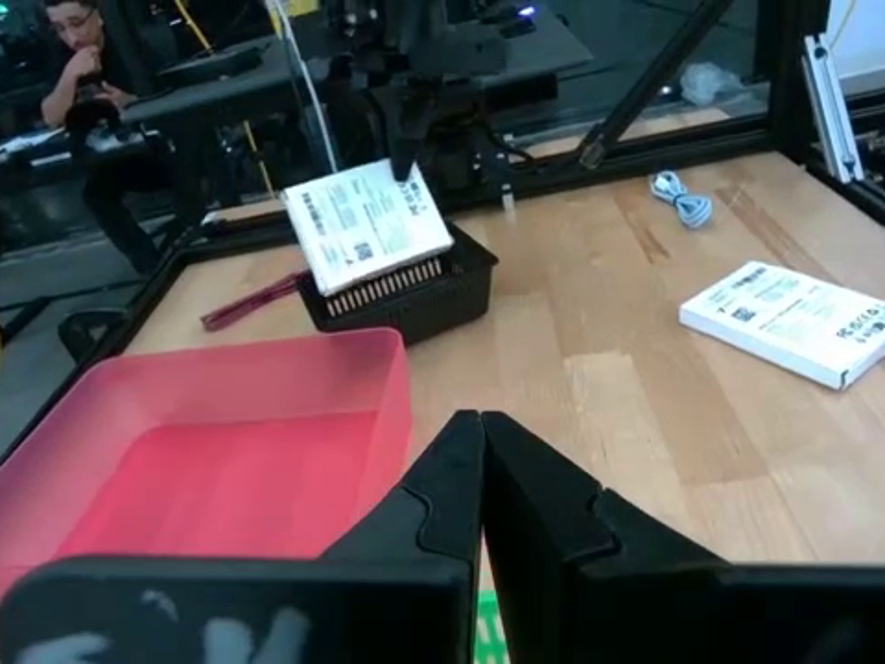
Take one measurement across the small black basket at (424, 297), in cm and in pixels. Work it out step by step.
True size ≈ 15.6 cm
Opposite edges: (315, 324), (496, 261)
Size in the image = √((496 − 315)² + (324 − 261)²) = 192 px
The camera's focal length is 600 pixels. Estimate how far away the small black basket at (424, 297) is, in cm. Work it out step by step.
Distance from the camera = focal length × true size / size in the image = 600 × 15.6 / 192 = 48.8 cm
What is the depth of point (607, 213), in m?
0.622
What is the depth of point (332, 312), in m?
0.484
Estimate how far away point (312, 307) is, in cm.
49.2
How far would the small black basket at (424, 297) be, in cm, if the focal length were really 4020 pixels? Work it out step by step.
Distance from the camera = focal length × true size / size in the image = 4020 × 15.6 / 192 = 326.6 cm
